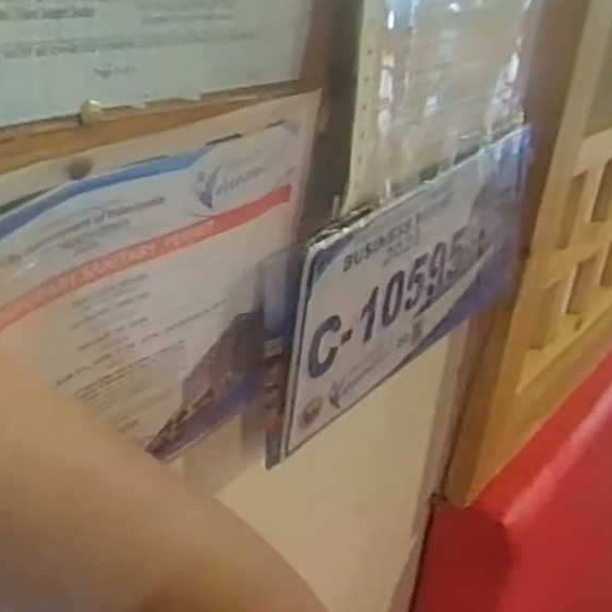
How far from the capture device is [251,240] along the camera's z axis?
33.5 cm

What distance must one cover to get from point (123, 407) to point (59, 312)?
0.068m

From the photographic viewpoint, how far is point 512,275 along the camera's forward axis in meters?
0.598

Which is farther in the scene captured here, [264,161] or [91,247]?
[264,161]

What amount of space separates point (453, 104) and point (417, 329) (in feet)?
0.503

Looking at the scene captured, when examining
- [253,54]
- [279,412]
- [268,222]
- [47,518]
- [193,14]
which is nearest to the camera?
[47,518]

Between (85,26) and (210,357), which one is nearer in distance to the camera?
(85,26)

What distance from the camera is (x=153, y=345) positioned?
318 millimetres

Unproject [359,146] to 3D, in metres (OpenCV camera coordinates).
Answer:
(0.026, -0.076, 0.349)

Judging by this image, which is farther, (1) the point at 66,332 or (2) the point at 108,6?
(1) the point at 66,332

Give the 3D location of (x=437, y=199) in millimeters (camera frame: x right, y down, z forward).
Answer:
(79, -64, 444)

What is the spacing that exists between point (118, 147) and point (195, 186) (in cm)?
3.9

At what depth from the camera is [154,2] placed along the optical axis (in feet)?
0.819

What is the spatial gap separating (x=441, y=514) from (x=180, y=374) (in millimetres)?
546

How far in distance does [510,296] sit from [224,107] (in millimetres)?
401

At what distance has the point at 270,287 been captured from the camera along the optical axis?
0.352 metres

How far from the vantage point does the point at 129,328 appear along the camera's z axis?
30.1 centimetres

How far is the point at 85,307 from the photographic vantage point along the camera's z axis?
277 millimetres

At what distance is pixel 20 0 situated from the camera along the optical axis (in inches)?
8.34

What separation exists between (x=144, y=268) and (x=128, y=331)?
28 mm

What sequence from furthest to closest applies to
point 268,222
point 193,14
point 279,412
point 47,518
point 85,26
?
point 279,412 > point 268,222 > point 193,14 > point 85,26 > point 47,518

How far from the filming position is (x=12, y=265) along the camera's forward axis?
0.785 ft

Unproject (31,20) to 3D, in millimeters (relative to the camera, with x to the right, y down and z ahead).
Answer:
(-82, -85, 217)
